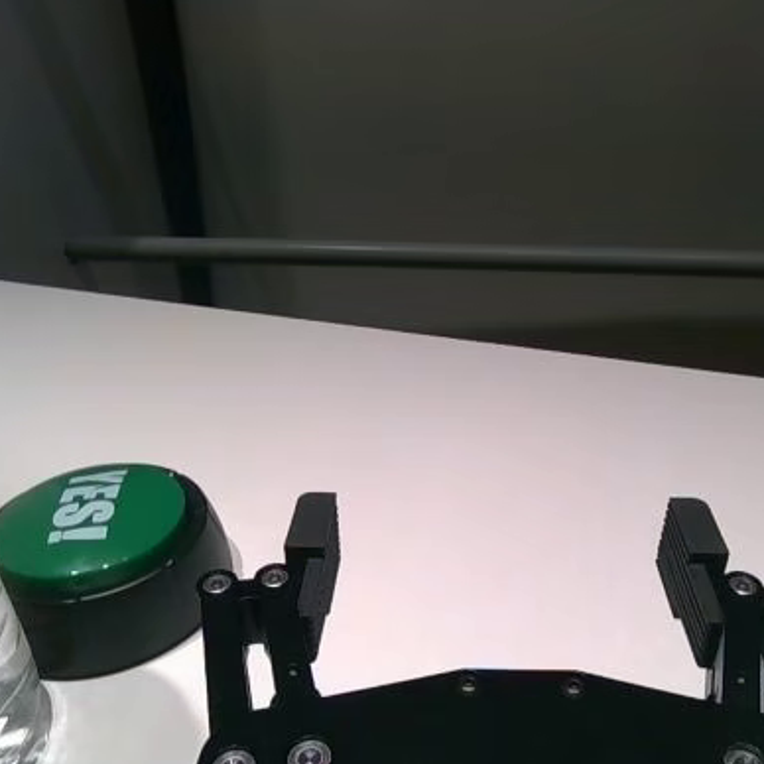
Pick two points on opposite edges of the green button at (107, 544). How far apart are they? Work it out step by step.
Actual span ≈ 7.0 cm
Edges: (77, 471), (155, 656)
Span in pixels = √((155 - 77)² + (656 - 471)²) = 201 px
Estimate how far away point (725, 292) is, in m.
0.88
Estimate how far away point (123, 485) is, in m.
0.27
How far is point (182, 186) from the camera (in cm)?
97.8
